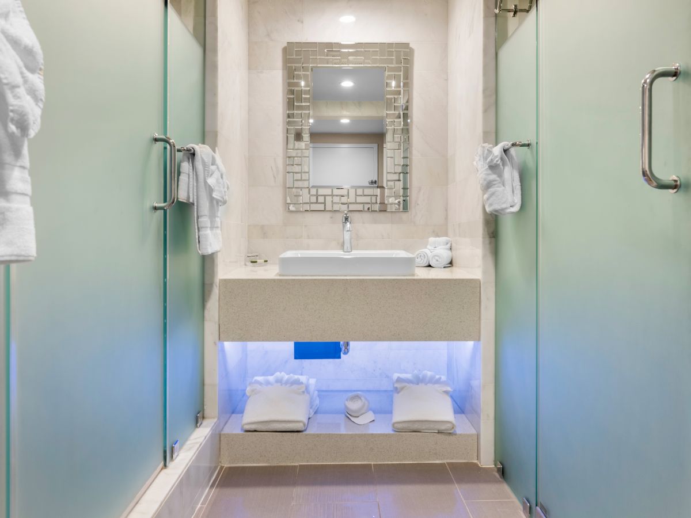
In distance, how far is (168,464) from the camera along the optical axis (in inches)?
62.5

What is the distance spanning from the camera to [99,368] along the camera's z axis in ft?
3.76

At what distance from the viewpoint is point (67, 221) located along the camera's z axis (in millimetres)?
1002

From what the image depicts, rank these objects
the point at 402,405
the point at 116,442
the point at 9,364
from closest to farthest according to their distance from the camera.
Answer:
the point at 9,364 < the point at 116,442 < the point at 402,405

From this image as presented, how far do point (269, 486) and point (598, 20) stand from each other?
6.43ft

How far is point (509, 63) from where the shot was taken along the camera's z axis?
5.99 feet

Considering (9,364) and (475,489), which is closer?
(9,364)

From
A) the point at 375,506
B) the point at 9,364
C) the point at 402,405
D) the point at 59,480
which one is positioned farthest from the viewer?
the point at 402,405

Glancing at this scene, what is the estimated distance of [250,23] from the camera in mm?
2590

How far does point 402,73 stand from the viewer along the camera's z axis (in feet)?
8.53

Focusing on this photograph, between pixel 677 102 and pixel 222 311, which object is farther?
pixel 222 311

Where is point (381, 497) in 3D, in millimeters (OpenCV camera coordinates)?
(142, 939, 1805)

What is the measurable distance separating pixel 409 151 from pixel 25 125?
85.4 inches

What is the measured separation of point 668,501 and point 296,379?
1659 mm

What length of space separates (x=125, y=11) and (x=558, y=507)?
1.93m

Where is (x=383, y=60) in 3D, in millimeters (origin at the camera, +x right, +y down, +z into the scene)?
(217, -1126, 2605)

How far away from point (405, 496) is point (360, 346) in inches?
38.0

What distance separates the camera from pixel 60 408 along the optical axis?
3.21 ft

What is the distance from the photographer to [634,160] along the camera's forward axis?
3.34 feet

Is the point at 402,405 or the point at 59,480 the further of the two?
the point at 402,405

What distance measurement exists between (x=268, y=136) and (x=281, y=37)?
0.56 m

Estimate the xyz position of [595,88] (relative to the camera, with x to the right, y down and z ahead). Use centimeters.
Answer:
(64, -44, 118)

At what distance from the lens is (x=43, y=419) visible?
0.92 metres
